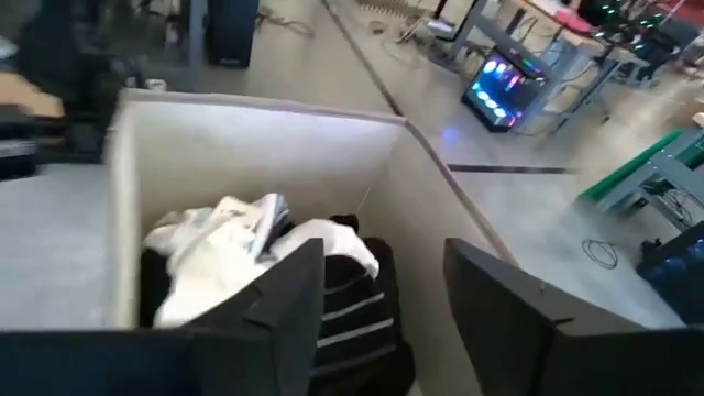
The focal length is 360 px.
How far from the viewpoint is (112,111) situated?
1.390 ft

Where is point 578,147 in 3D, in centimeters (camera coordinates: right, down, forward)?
(214.1, -48.0, 334.5)

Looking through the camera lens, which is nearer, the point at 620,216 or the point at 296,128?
the point at 296,128

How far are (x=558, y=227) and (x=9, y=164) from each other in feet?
8.714

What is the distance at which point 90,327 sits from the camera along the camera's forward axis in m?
0.348

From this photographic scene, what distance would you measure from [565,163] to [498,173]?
914 mm

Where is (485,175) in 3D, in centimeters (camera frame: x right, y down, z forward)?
(93.1, -16.1, 248.2)

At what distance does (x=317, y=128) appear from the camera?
38.4 centimetres

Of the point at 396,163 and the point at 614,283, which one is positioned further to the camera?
the point at 614,283

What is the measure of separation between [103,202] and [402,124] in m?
0.386

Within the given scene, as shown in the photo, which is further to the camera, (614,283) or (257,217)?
(614,283)

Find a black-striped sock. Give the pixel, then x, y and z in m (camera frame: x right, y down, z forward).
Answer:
(352, 308), at (0.000, 0.092, 0.297)

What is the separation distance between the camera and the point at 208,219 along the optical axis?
1.055 ft

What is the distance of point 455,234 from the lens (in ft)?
1.235

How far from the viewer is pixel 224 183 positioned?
381mm

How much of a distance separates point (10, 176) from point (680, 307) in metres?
2.976

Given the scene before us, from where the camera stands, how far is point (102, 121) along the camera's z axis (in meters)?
0.434

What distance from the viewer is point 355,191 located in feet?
1.544
